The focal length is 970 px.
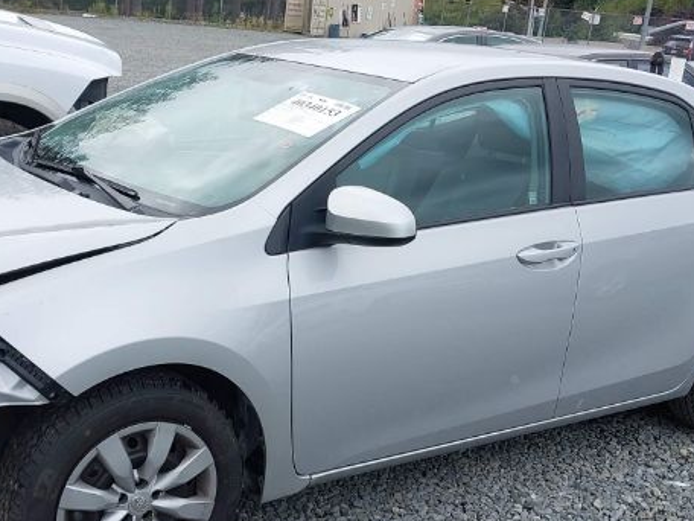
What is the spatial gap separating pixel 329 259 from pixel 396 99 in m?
0.65

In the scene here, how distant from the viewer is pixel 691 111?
414 cm

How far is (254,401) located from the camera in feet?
9.26

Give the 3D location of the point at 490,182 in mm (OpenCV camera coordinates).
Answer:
(500, -272, 3430)

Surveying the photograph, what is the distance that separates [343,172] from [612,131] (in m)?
1.32

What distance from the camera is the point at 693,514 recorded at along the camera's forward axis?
12.3 ft

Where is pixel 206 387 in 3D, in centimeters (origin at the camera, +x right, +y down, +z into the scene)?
(-42, 38, 283)

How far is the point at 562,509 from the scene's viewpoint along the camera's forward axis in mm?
3666

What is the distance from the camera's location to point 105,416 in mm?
2551

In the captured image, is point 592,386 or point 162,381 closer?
point 162,381

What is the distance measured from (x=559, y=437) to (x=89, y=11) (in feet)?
131

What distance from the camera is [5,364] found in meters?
2.42

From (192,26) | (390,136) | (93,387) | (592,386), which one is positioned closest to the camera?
(93,387)

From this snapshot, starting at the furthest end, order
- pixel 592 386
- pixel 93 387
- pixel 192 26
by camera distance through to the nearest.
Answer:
pixel 192 26 → pixel 592 386 → pixel 93 387

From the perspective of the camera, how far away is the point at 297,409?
2.92 metres

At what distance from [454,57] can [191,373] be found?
5.53ft

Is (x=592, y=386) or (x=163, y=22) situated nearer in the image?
(x=592, y=386)

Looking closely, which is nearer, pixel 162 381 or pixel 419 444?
pixel 162 381

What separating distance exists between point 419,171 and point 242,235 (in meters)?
0.74

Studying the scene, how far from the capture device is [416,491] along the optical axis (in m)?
3.66

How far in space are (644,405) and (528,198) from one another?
122cm

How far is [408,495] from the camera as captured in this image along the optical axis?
11.9 feet

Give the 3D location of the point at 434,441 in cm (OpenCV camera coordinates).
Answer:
(30, 62, 334)
